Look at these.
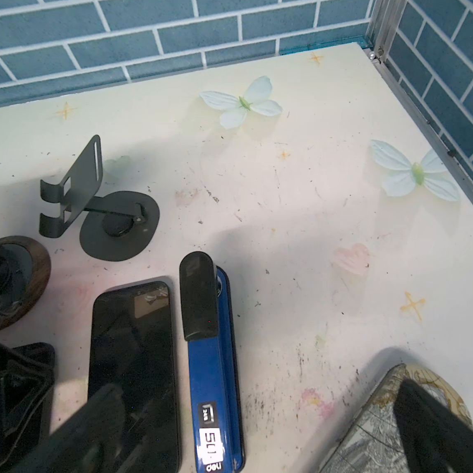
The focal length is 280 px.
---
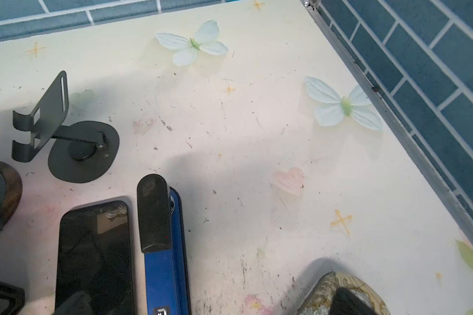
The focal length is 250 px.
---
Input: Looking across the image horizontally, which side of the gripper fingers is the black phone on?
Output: left
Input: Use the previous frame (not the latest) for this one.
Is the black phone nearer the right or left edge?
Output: left
